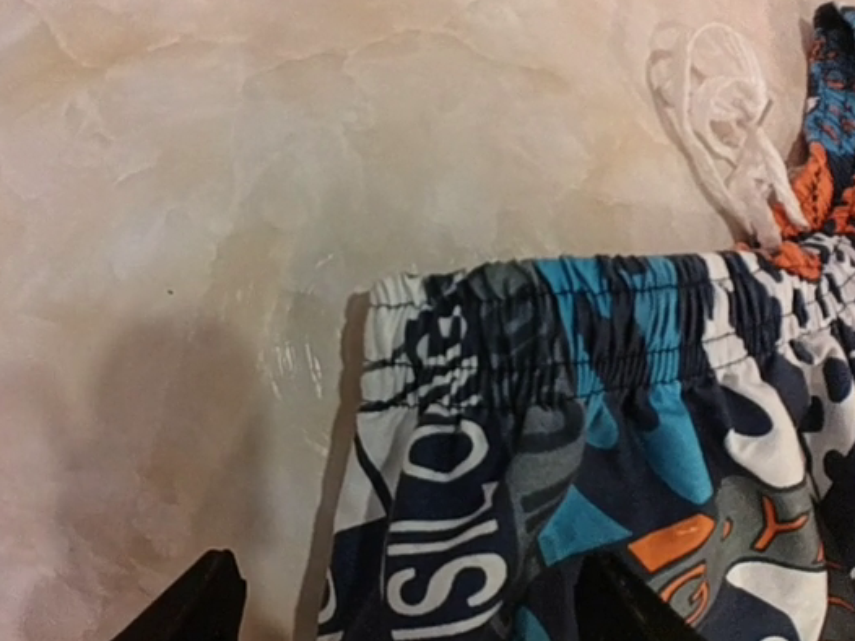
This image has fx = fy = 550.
Image-space vertical direction of the cloth located at <706, 420> relative to the white drawstring located at <712, 104>: up or down? Format: JSON
Answer: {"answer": "down"}
With the wrist camera held in place, toward which side should the cloth located at <706, 420> be moved to centre it horizontally in the image? Format: JSON
Answer: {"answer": "left"}
Should the gripper move right or left so that it ends up closer to the white drawstring located at <712, 104>? Format: JSON
Answer: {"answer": "right"}
How does the white drawstring located at <712, 104> compare with the cloth located at <706, 420> in distance from the camera? Answer closer or farther. Format: JSON
Answer: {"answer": "farther"}
